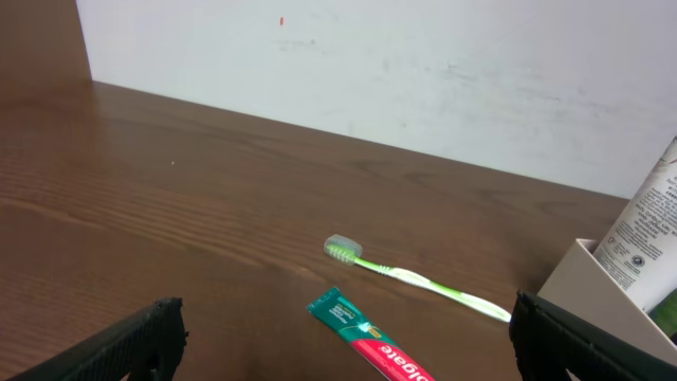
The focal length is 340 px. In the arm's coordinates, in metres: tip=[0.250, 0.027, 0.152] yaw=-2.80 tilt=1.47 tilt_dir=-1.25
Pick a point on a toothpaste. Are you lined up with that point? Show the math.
Toothpaste: at (332, 308)
Going straight down, the gripper lands: below the picture
Gap right in the picture ≈ 0.025 m
Gap up in the picture ≈ 0.131 m
Picture right, in the arm's axes = (cos(yaw), sin(yaw)) = (cos(-2.80), sin(-2.80)) = (-0.942, -0.335)
Picture up, in the arm's axes = (-sin(yaw), cos(yaw)) = (0.335, -0.942)
Move = gap right * picture right + gap up * picture up = 0.025 * (-0.942, -0.335) + 0.131 * (0.335, -0.942) = (0.020, -0.132) m
Goal = tip + move = (0.250, 0.027) + (0.020, -0.132) = (0.270, -0.105) m
Distance to move = sqrt(0.020^2 + (-0.132)^2) = 0.134 m
Lined up (within 0.02 m)? 0.134 >= 0.02, so no
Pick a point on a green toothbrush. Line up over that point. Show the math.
Green toothbrush: at (342, 248)
Going straight down, the gripper lands: below the picture
Gap right in the picture ≈ 0.033 m
Gap up in the picture ≈ 0.207 m
Picture right, in the arm's axes = (cos(yaw), sin(yaw)) = (cos(-2.80), sin(-2.80)) = (-0.942, -0.335)
Picture up, in the arm's axes = (-sin(yaw), cos(yaw)) = (0.335, -0.942)
Move = gap right * picture right + gap up * picture up = 0.033 * (-0.942, -0.335) + 0.207 * (0.335, -0.942) = (0.038, -0.206) m
Goal = tip + move = (0.250, 0.027) + (0.038, -0.206) = (0.288, -0.179) m
Distance to move = sqrt(0.038^2 + (-0.206)^2) = 0.209 m
Lined up to begin with (within 0.02 m)? 0.209 >= 0.02, so no
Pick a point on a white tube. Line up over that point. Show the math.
White tube: at (636, 253)
Going straight down, the gripper lands: below the picture
Gap right in the picture ≈ 0.225 m
Gap up in the picture ≈ 0.120 m
Picture right, in the arm's axes = (cos(yaw), sin(yaw)) = (cos(-2.80), sin(-2.80)) = (-0.942, -0.335)
Picture up, in the arm's axes = (-sin(yaw), cos(yaw)) = (0.335, -0.942)
Move = gap right * picture right + gap up * picture up = 0.225 * (-0.942, -0.335) + 0.120 * (0.335, -0.942) = (-0.172, -0.188) m
Goal = tip + move = (0.250, 0.027) + (-0.172, -0.188) = (0.078, -0.161) m
Distance to move = sqrt((-0.172)^2 + (-0.188)^2) = 0.255 m
Lined up to begin with (within 0.02 m)? 0.255 >= 0.02, so no
